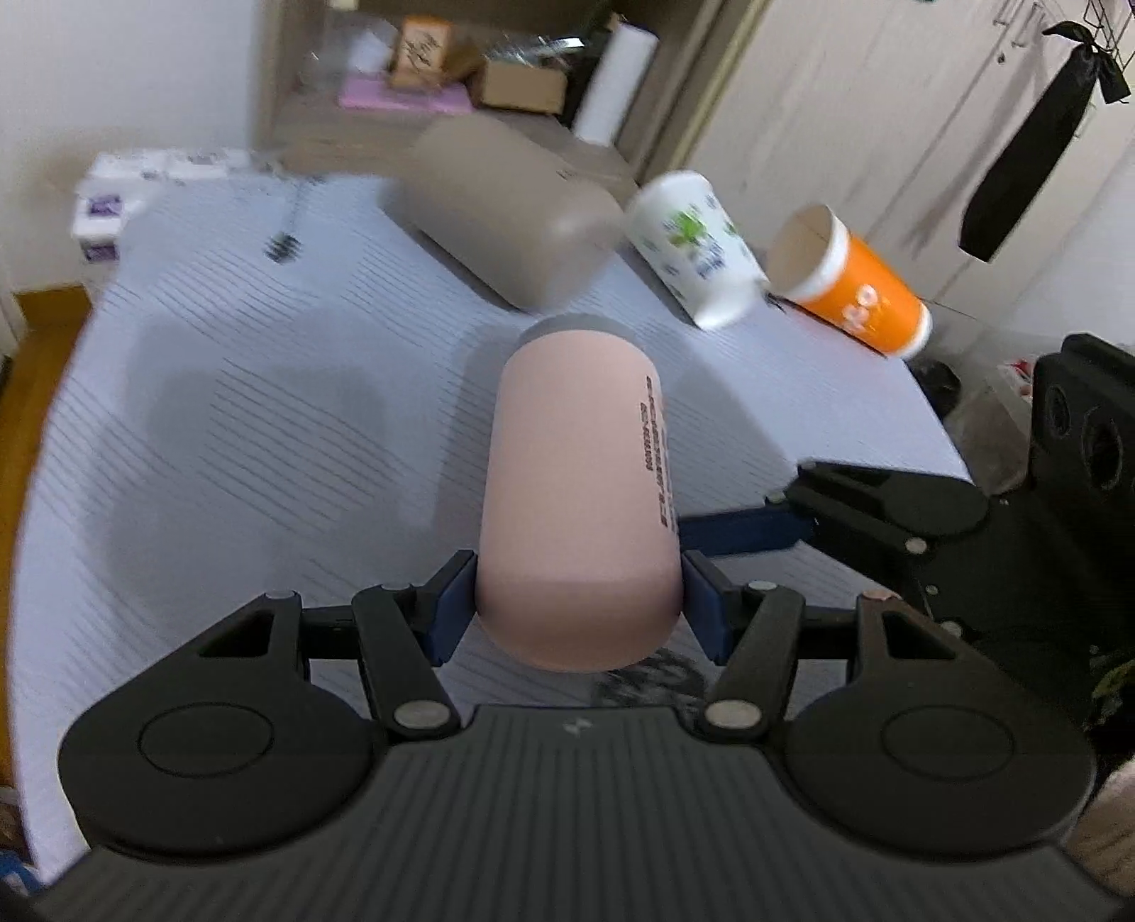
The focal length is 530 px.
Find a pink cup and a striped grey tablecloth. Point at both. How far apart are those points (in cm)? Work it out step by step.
Pink cup: pixel (579, 490), depth ≈ 14.0 cm
Striped grey tablecloth: pixel (249, 426), depth ≈ 18.3 cm
Gap in the image plane ≈ 13.2 cm
Depth gap = 18.3 − 14.0 = 4.3 cm
Total distance = √(gap in the image plane² + depth gap²) = √(13.2² + 4.3²) = 13.9 cm
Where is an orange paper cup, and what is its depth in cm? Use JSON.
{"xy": [852, 291], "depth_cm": 34.0}
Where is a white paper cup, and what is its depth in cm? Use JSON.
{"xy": [696, 249], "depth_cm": 28.8}
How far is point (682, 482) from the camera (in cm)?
24.2
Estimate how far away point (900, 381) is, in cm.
38.9
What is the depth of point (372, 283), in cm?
25.0
